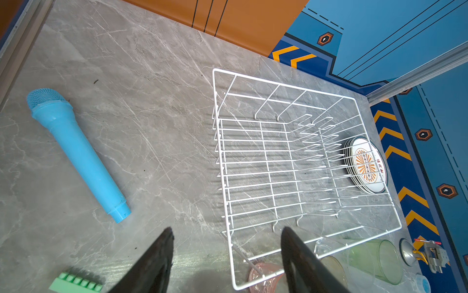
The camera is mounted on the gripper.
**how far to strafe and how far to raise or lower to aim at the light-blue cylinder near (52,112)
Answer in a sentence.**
Slide 266 mm left and 15 mm up.

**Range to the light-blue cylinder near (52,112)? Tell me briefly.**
252 mm or so.

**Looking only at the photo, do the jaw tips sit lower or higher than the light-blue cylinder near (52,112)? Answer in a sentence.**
The jaw tips are lower in the photo.

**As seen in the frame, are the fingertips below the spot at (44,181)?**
Yes.

